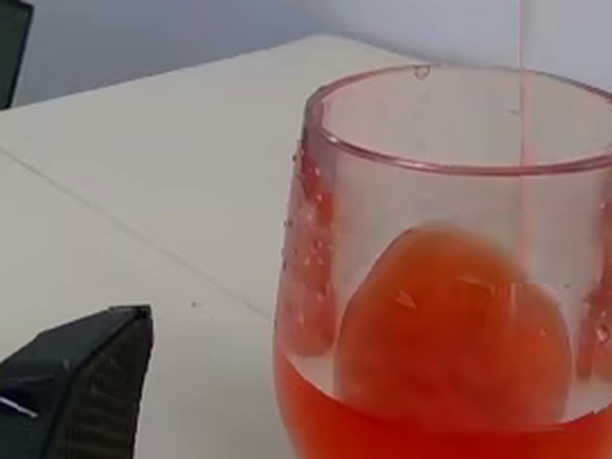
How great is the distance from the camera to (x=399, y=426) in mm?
162

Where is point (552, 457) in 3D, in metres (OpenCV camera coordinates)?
(0.045, 0.042, 0.163)

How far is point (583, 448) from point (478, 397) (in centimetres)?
2.5

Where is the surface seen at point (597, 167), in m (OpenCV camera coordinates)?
(0.050, -0.011, 0.154)

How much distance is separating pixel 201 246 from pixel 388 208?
359 millimetres

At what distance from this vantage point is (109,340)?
8.9cm

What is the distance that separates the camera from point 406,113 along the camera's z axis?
193 mm

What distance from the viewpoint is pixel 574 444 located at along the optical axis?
0.165 m

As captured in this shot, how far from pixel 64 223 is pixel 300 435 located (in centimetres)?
38.8

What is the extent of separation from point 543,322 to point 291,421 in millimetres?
57

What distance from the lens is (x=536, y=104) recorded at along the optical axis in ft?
0.625

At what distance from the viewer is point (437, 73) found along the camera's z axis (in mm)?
193

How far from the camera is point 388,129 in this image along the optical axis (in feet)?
0.630

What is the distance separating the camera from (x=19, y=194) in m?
0.580

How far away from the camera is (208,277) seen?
474 millimetres

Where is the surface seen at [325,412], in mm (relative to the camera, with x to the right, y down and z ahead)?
(4, 36, 171)
